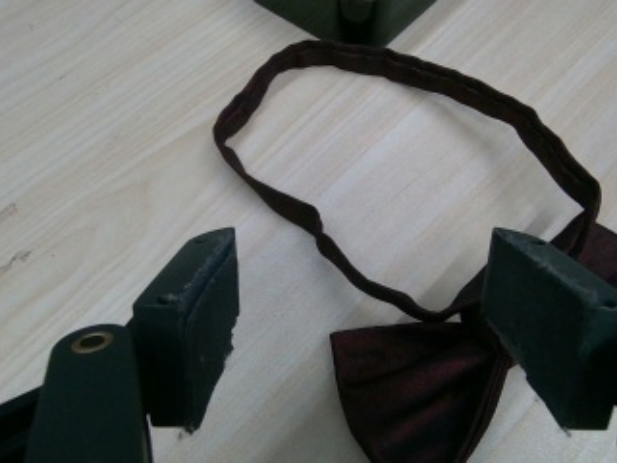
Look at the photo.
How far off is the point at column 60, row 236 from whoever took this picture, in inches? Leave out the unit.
7.2
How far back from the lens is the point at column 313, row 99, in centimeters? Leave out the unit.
20.1
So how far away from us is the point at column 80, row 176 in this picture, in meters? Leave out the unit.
0.195
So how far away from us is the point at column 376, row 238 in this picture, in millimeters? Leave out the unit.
166
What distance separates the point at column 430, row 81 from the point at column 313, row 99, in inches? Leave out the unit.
2.2
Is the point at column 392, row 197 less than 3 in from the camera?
No.
